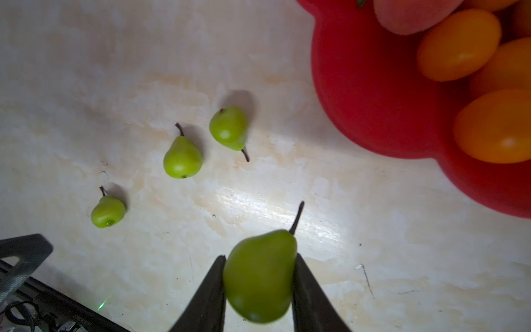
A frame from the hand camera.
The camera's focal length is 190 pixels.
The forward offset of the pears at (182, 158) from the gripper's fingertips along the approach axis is 0.080 m.
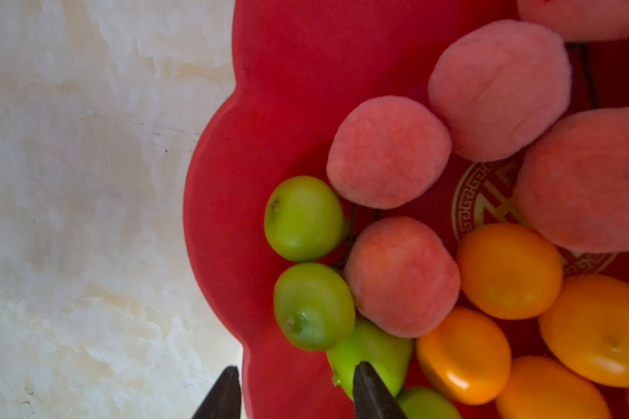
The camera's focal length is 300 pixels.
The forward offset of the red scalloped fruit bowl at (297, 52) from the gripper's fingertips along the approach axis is 0.060 m.
